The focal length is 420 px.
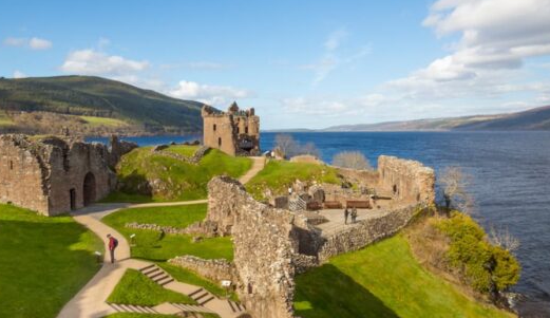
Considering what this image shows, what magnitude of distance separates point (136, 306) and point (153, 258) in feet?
27.0

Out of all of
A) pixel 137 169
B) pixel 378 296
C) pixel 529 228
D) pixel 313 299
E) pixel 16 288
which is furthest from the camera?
pixel 529 228

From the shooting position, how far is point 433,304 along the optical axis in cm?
3140

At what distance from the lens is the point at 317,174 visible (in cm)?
5565

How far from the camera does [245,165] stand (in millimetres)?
59510

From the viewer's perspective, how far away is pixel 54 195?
3715cm

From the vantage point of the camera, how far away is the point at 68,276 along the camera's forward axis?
23218 millimetres

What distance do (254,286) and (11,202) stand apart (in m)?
28.7

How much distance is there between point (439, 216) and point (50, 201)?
38.1 metres

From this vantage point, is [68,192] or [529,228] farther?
[529,228]

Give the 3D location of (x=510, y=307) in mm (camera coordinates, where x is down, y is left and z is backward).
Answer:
(12863, -20248, -36985)

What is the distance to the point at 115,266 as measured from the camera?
2513 centimetres

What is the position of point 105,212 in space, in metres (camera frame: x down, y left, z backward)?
(5.23, 16.49, -39.42)

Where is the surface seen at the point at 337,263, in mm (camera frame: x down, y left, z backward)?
(7756, -4570, -31072)

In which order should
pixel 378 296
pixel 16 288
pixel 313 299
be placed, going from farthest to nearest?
pixel 378 296 > pixel 313 299 > pixel 16 288

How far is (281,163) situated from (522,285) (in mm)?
32225

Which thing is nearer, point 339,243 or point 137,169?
point 339,243

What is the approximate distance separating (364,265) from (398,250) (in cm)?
575

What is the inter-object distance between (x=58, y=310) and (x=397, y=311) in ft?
69.2

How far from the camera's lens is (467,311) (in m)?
32.2

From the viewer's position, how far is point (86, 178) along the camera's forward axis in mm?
43907

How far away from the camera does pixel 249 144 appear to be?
3112 inches

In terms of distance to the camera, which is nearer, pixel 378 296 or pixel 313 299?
pixel 313 299
